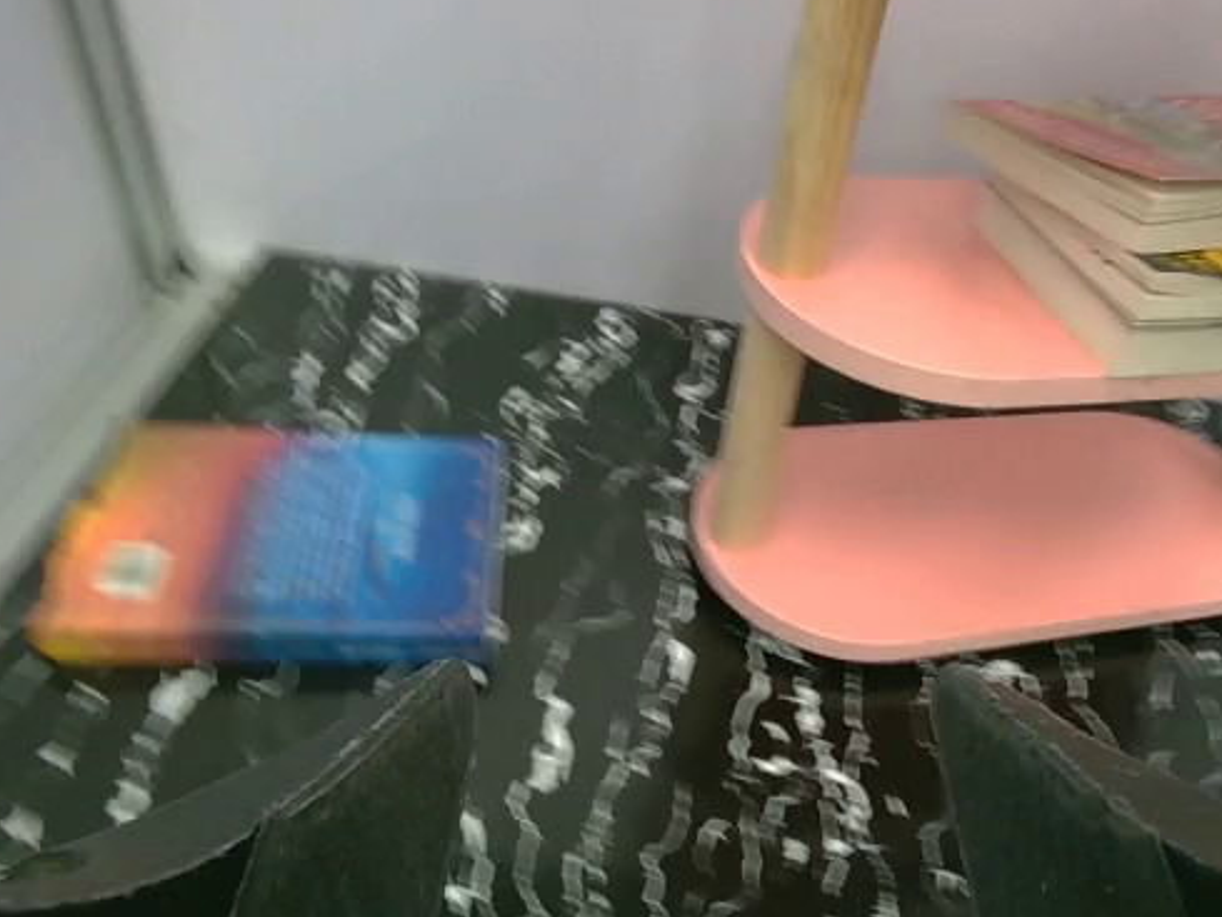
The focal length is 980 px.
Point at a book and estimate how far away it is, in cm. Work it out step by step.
Position in the image: (223, 545)
Endpoints: (56, 544), (499, 546)
Span in pixels = √((499 - 56)² + (546 - 544)²) = 443 px
Actual span ≈ 21.3 cm
Distance from the camera = focal length × actual span / span in pixels = 980 × 21.3 / 443 = 47.1 cm
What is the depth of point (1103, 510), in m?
0.611
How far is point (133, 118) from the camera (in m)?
0.647
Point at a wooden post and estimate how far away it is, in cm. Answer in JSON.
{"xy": [845, 11], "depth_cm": 34.6}
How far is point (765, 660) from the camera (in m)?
0.523
